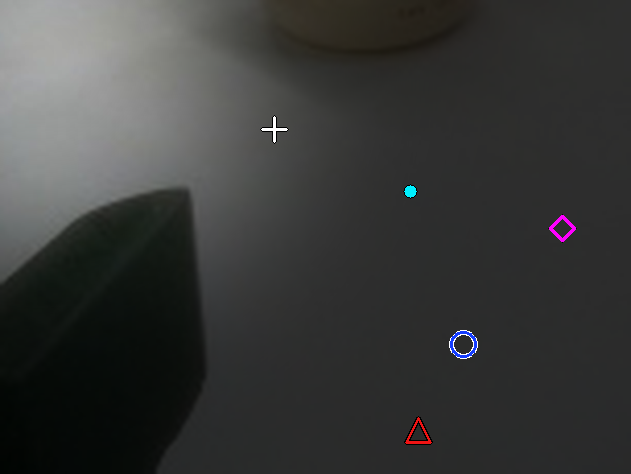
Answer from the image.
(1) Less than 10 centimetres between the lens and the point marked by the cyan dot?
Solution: no
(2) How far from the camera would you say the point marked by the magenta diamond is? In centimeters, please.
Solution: 29.5 centimetres
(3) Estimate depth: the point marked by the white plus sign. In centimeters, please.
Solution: 35.9 centimetres
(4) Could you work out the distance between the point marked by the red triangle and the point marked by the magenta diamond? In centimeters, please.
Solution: 9.4 centimetres
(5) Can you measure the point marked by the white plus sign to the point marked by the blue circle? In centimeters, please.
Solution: 13.5 centimetres
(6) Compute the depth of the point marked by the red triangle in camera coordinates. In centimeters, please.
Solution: 24.1 centimetres
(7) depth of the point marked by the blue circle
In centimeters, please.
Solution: 26.2 centimetres
